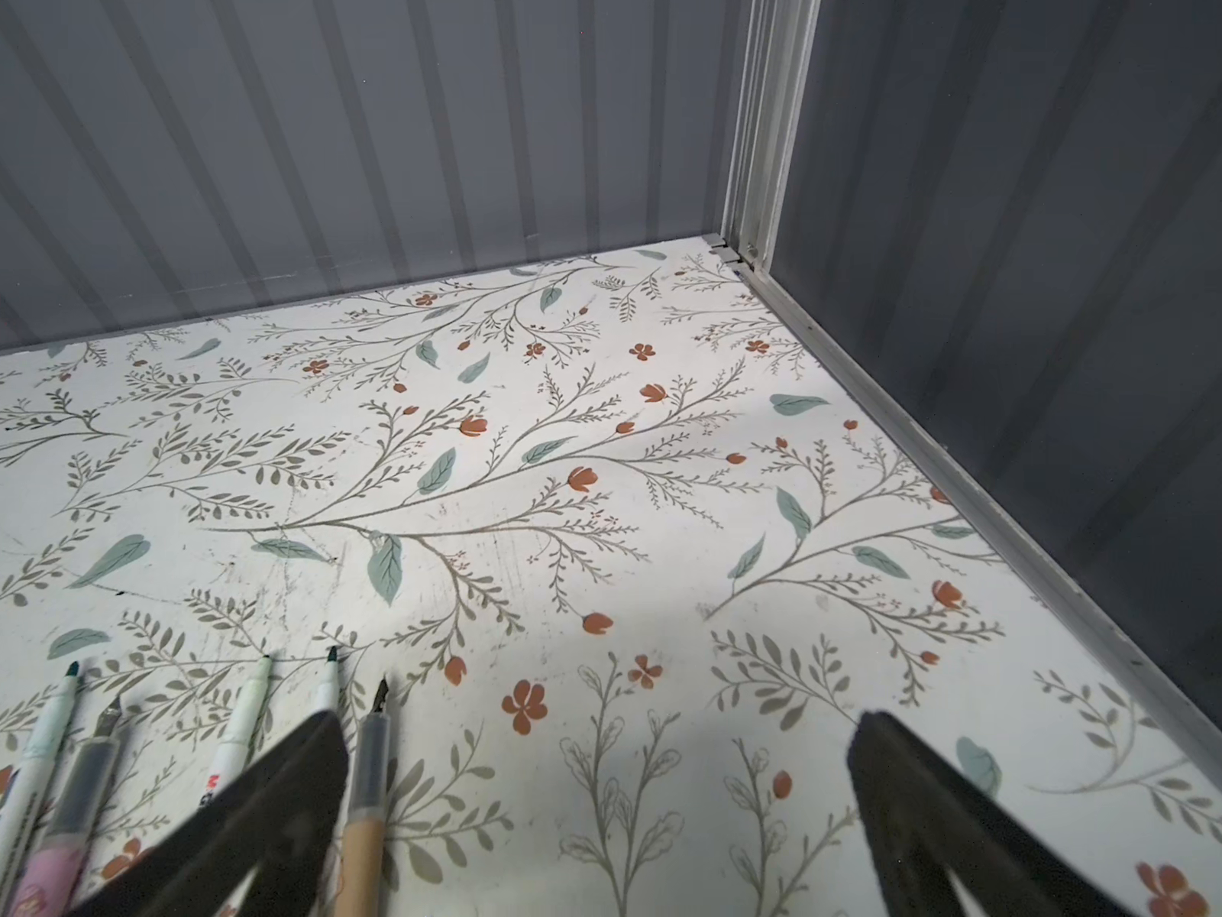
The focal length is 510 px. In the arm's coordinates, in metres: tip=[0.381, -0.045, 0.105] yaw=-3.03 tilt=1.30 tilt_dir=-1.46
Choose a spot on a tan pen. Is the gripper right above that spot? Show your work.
Tan pen: at (367, 759)
Spot straight below the gripper: (603, 864)
Offset right in the image ~ -0.078 m
Offset up in the image ~ 0.026 m
Image right, in the arm's axes = (cos(yaw), sin(yaw)) = (cos(-3.03), sin(-3.03)) = (-0.994, -0.111)
Image up, in the arm's axes = (-sin(yaw), cos(yaw)) = (0.111, -0.994)
Move = offset right * image right + offset up * image up = -0.078 * (-0.994, -0.111) + 0.026 * (0.111, -0.994) = (0.080, -0.017) m
Goal = tip + move = (0.381, -0.045) + (0.080, -0.017) = (0.461, -0.062) m
Length of the move = sqrt(0.080**2 + (-0.017)**2) = 0.082 m
Lined up (within 0.02 m)? 0.082 >= 0.02, so no
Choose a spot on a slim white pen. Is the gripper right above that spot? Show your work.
Slim white pen: at (1, 851)
Spot straight below the gripper: (603, 864)
Offset right in the image ~ -0.187 m
Offset up in the image ~ 0.005 m
Image right, in the arm's axes = (cos(yaw), sin(yaw)) = (cos(-3.03), sin(-3.03)) = (-0.994, -0.111)
Image up, in the arm's axes = (-sin(yaw), cos(yaw)) = (0.111, -0.994)
Move = offset right * image right + offset up * image up = -0.187 * (-0.994, -0.111) + 0.005 * (0.111, -0.994) = (0.186, 0.016) m
Goal = tip + move = (0.381, -0.045) + (0.186, 0.016) = (0.567, -0.029) m
Length of the move = sqrt(0.186**2 + 0.016**2) = 0.187 m
Lined up (within 0.02 m)? 0.187 >= 0.02, so no
